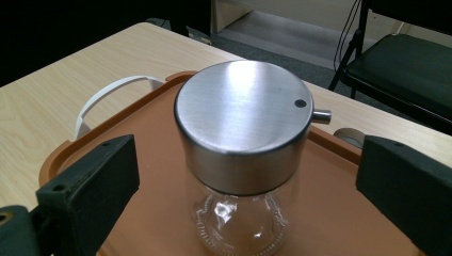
[request] To keep a tool well away from the white handle, on which side of the brushed metal lid should it wait, right or left in the image?
[reply] right
[request] Sliding the white handle away from the brushed metal lid? Push it right or left, as the camera sees it?
[reply] left
[request] In a depth map from this camera where larger values mean farther, would the brushed metal lid have a smaller value than the white handle?
[reply] yes
